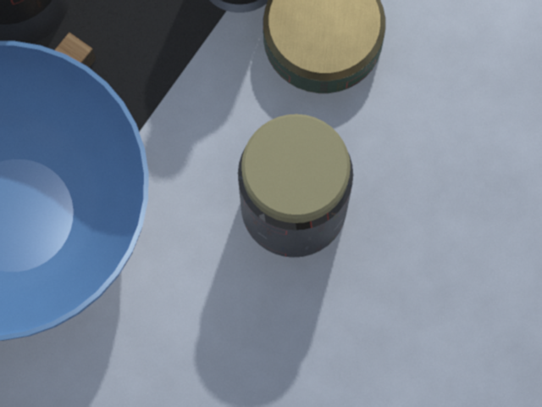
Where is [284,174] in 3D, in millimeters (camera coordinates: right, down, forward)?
(8, -18, 835)

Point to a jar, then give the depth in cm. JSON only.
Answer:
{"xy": [295, 185], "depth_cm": 83.3}

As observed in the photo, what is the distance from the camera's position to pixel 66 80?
2.976 feet

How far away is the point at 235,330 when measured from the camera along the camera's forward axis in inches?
36.09

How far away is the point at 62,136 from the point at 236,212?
13.1 cm

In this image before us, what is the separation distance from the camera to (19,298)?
0.909 metres

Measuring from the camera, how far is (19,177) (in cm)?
93.9

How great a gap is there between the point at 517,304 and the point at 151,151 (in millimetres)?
273

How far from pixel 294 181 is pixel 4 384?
24.6cm

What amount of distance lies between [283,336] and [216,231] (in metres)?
0.086

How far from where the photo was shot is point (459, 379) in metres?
0.908

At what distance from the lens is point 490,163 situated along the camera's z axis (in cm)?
94.6

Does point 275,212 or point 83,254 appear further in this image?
point 83,254

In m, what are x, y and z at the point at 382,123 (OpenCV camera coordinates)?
(0.078, -0.056, 0.953)

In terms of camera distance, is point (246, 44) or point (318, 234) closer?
point (318, 234)

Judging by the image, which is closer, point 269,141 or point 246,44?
point 269,141

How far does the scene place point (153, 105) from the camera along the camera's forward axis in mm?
956

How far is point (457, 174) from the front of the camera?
0.944 metres
